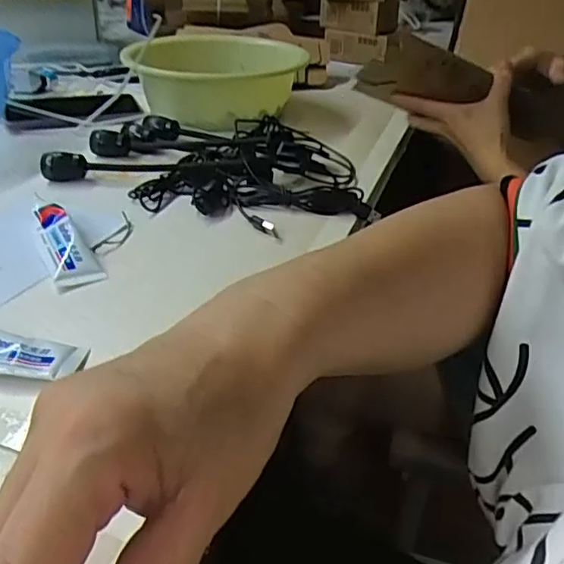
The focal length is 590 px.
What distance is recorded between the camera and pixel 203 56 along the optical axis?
0.83 meters

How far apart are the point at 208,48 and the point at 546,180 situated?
0.64 metres

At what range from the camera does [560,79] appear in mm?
635

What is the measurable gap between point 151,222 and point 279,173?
0.482ft

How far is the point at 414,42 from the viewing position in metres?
0.60

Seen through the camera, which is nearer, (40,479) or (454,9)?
(40,479)

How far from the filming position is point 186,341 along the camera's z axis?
0.638 feet

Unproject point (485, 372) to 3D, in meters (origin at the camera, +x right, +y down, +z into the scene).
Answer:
(0.108, 0.048, 0.313)

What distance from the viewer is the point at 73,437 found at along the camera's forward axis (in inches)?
6.00

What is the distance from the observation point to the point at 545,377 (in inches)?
11.65

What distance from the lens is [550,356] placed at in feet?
0.95

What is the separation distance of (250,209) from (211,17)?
0.69 m

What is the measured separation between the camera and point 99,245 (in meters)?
0.49

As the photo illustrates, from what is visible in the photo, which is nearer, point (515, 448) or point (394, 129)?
point (515, 448)

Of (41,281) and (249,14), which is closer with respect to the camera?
(41,281)

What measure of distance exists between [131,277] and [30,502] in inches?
13.00

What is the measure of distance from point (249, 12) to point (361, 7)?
0.657ft

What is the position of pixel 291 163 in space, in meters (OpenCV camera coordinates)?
(0.009, -0.118, 0.590)

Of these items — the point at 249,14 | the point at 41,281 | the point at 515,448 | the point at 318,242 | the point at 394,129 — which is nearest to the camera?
the point at 515,448

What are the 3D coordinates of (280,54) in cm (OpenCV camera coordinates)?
(-0.3, -31.7, 82.2)

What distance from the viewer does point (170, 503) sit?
16.8cm

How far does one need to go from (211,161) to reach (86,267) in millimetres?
207

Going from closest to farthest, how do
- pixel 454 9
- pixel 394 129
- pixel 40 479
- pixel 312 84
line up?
pixel 40 479 → pixel 394 129 → pixel 312 84 → pixel 454 9
